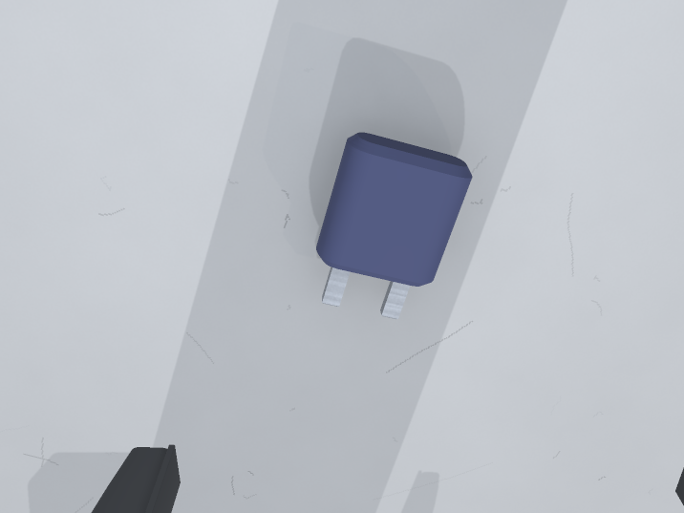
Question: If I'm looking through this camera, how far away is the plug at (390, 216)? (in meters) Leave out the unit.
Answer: 0.20

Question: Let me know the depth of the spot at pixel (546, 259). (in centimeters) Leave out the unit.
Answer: 23

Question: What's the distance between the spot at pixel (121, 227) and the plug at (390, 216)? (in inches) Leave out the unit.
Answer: 4

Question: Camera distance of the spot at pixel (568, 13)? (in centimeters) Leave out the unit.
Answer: 20

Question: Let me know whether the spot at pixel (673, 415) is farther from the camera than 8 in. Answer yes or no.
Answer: yes

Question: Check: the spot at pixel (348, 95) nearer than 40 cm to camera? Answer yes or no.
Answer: yes

